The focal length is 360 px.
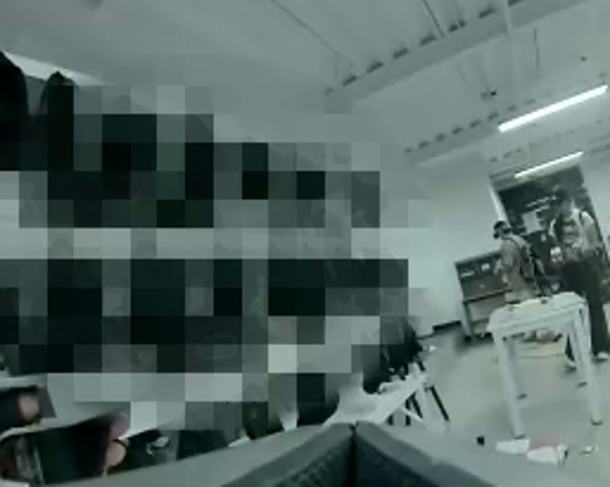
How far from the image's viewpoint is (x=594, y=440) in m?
1.44

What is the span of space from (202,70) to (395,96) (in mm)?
1806

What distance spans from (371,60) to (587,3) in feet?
5.52

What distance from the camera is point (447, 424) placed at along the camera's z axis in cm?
242.0

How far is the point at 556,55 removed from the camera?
272.9 centimetres

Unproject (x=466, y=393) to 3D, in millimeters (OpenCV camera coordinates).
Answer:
(1463, 1391, 2934)

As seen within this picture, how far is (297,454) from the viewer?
89mm

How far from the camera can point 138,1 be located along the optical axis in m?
1.66

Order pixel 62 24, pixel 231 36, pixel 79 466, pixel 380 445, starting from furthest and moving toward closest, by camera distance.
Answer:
1. pixel 231 36
2. pixel 62 24
3. pixel 79 466
4. pixel 380 445

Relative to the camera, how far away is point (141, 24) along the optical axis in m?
1.82

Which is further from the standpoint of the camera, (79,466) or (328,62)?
(328,62)

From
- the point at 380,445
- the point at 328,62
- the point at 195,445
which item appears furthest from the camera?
the point at 328,62

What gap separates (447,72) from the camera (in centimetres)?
289.0

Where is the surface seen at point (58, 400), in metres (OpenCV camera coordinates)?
(-0.146, 0.089, 0.182)

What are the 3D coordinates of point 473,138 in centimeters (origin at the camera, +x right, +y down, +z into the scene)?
(204.4, -130.6, 400.2)

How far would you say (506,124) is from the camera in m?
3.23

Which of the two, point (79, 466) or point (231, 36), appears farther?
point (231, 36)

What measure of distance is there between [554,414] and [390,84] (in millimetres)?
2734

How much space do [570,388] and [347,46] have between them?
311.0 centimetres

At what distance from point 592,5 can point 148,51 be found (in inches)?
123.03

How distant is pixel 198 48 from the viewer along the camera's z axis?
2.16m

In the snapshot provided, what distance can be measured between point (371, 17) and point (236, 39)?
905mm

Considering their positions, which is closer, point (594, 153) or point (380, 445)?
point (380, 445)
